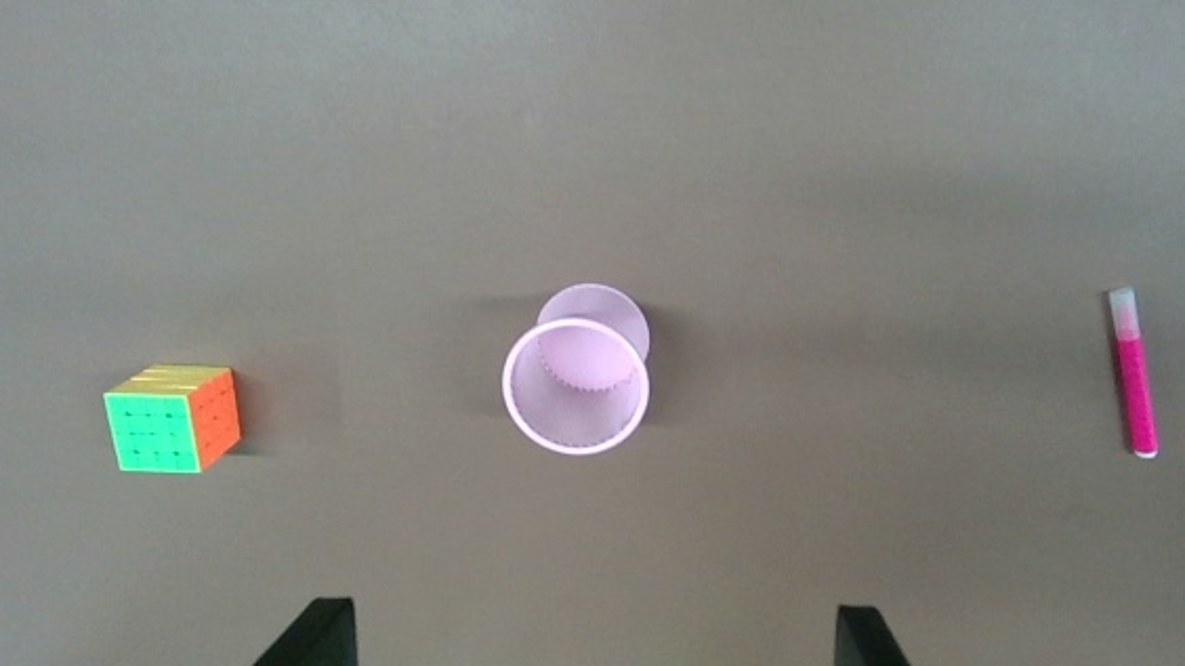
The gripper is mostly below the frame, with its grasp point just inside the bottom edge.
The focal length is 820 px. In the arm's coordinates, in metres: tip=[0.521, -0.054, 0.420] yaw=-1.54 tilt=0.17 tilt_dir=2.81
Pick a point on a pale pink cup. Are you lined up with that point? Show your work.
Pale pink cup: at (578, 385)
Where the gripper would land: (669, 284)
Gap right in the image ~ -0.067 m
Gap up in the image ~ -0.074 m
Image right, in the arm's axes = (cos(yaw), sin(yaw)) = (cos(-1.54), sin(-1.54)) = (0.031, -1.000)
Image up, in the arm's axes = (-sin(yaw), cos(yaw)) = (1.000, 0.031)
Move = gap right * image right + gap up * image up = -0.067 * (0.031, -1.000) + (-0.074) * (1.000, 0.031) = (-0.076, 0.065) m
New position = tip + move = (0.521, -0.054) + (-0.076, 0.065) = (0.445, 0.011) m
Distance to move = sqrt((-0.076)**2 + 0.065**2) = 0.100 m
Lined up (within 0.02 m)? 0.100 >= 0.02, so no
